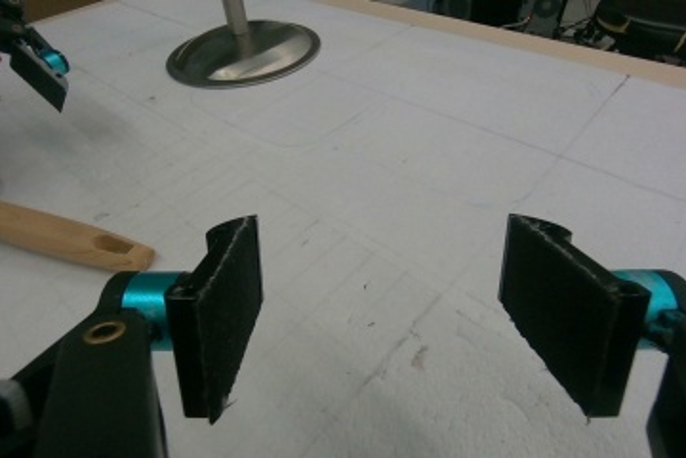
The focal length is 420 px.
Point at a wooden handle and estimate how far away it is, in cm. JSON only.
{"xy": [60, 237], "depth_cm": 21.1}
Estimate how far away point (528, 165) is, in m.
0.247
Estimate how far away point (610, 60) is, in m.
0.331
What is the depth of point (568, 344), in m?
0.078
